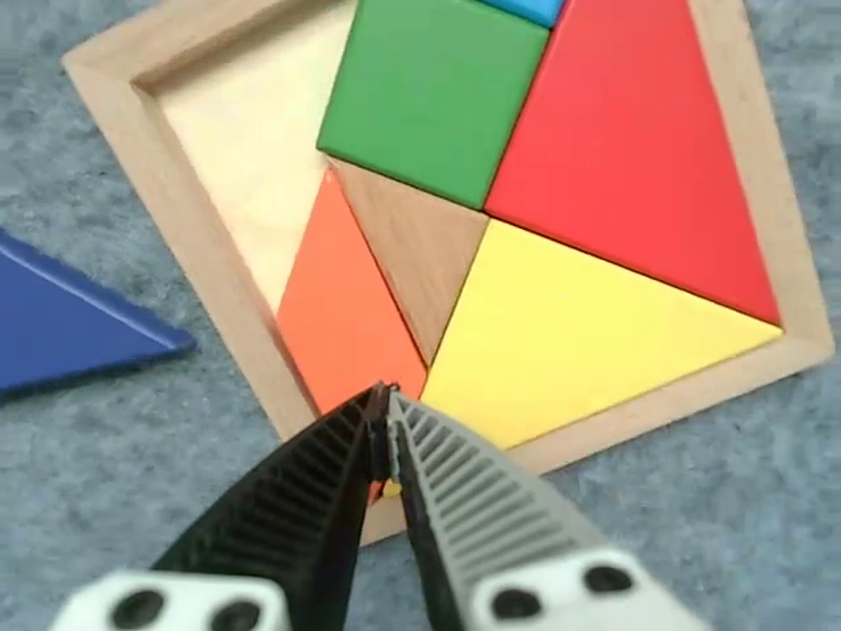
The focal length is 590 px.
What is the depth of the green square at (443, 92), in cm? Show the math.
Actual size ≈ 3.5 cm
Endpoints: (344, 55), (515, 119)
Size in pixels = √((515 - 344)² + (119 - 55)²) = 183 px
Distance from the camera = focal length · actual size / size in pixels = 590 · 3.5 / 183 = 11.3 cm
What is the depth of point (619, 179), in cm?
11.8
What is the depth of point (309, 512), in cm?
9.3
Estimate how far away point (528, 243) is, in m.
0.122
